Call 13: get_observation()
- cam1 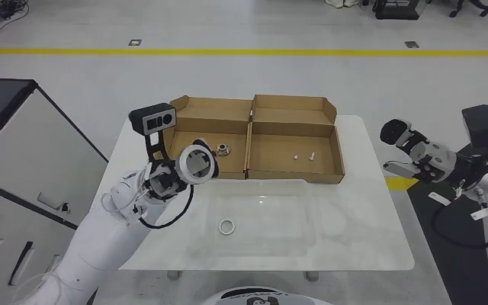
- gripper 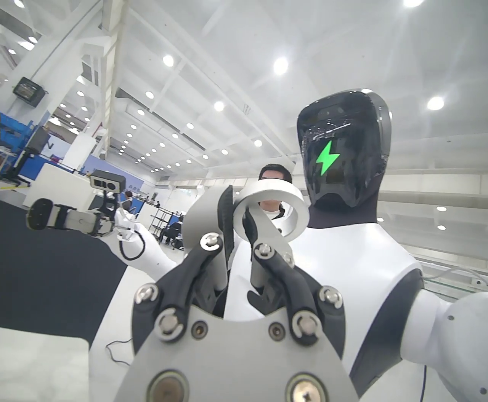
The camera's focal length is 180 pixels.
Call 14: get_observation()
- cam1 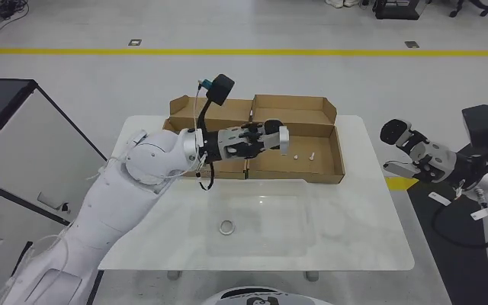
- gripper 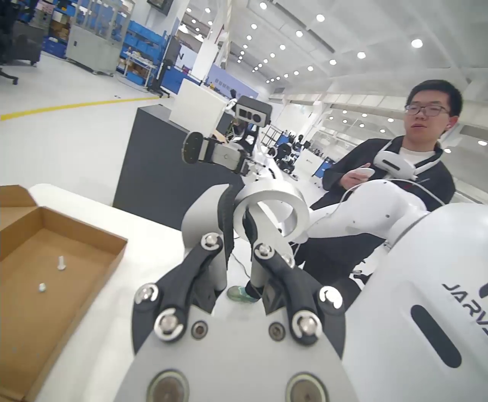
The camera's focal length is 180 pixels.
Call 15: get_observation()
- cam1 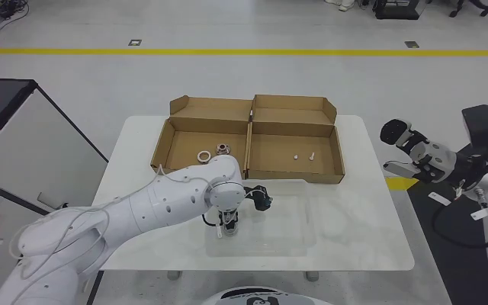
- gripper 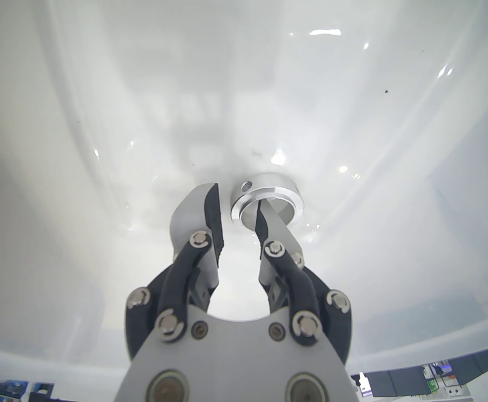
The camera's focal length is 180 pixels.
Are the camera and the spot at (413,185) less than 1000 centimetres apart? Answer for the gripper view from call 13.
yes
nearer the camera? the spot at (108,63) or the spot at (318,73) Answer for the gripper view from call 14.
the spot at (108,63)
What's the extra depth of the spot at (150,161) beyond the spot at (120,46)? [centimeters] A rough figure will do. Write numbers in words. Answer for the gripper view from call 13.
three hundred fifty-six centimetres
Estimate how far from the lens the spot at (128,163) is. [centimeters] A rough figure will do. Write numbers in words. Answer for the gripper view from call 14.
one hundred ten centimetres
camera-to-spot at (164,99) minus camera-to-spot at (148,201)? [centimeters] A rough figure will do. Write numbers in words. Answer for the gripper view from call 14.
four hundred forty centimetres
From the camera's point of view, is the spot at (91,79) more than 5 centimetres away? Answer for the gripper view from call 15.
yes
